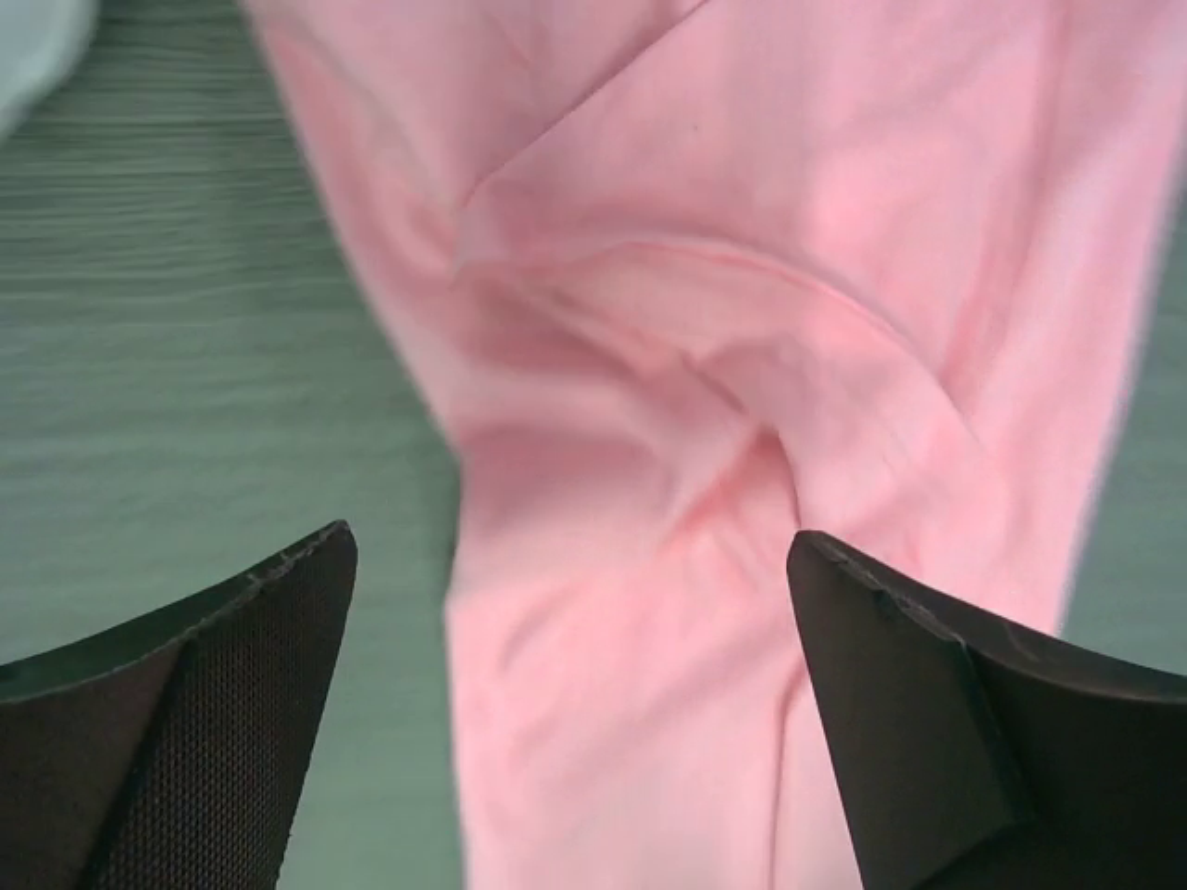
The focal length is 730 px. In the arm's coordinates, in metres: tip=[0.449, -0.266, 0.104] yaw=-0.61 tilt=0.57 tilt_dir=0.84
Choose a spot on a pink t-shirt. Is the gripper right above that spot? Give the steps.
Pink t-shirt: at (727, 277)
Going straight down, the gripper lands at: (561, 431)
Offset right in the image ≈ 0.048 m
Offset up in the image ≈ 0.046 m
Image right, in the arm's axes = (cos(yaw), sin(yaw)) = (cos(-0.61), sin(-0.61)) = (0.820, -0.573)
Image up, in the arm's axes = (-sin(yaw), cos(yaw)) = (0.573, 0.820)
Move = offset right × image right + offset up × image up = 0.048 × (0.820, -0.573) + 0.046 × (0.573, 0.820) = (0.066, 0.010) m
Goal = tip + move = (0.449, -0.266) + (0.066, 0.010) = (0.515, -0.256) m
Length of the move = √(0.066² + 0.010²) = 0.067 m
Lined up (within 0.02 m)? 0.067 ≥ 0.02, so no
